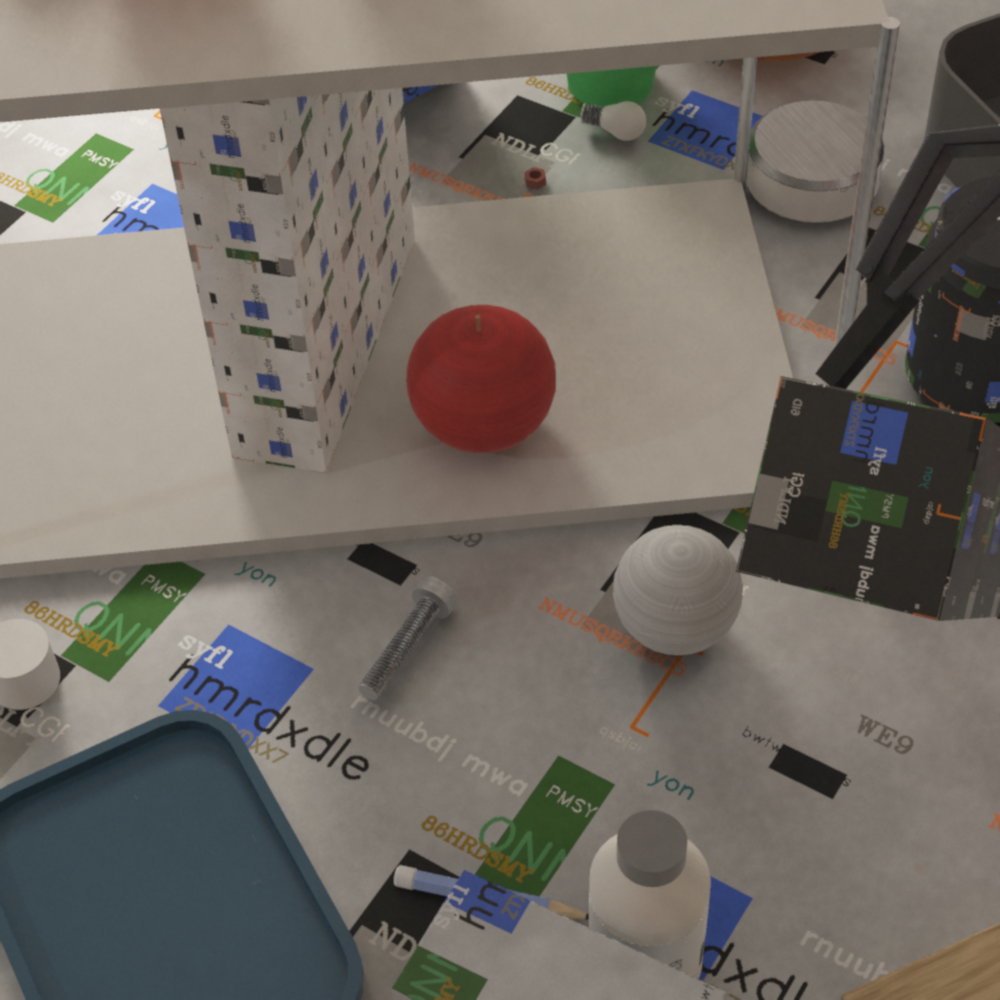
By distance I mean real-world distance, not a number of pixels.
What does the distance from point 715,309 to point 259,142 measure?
1.163ft

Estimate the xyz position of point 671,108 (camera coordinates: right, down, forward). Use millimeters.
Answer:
(114, -261, 1311)

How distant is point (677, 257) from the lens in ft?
3.946

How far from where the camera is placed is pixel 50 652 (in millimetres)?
1014

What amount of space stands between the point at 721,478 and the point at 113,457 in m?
0.342

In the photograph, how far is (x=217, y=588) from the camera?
106.7 centimetres

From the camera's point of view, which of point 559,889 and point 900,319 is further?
point 559,889

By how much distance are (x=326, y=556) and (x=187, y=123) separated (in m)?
0.266

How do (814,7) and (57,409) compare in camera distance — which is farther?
(57,409)

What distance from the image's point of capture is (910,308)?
79.7cm

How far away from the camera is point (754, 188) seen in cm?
124.1

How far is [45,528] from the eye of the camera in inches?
42.59

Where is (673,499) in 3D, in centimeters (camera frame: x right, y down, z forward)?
(9.5, 0.0, 108.1)

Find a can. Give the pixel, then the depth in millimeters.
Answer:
[808,161], 1221 millimeters

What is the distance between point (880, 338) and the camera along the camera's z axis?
79.3 centimetres

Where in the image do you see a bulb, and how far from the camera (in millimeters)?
(616, 119), 1275 millimeters

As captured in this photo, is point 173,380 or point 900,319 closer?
point 900,319

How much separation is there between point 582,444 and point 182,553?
230 millimetres

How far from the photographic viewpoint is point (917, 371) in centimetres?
112.4
